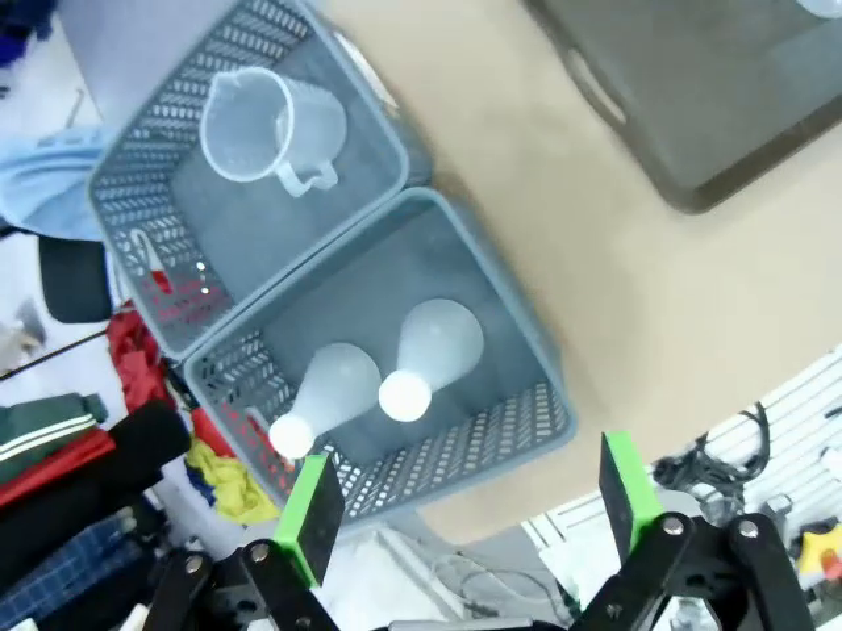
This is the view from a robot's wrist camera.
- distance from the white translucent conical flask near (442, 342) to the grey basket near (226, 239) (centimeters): 28.4
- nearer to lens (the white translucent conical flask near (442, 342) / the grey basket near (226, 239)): white translucent conical flask
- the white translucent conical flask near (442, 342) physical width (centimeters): 6.1
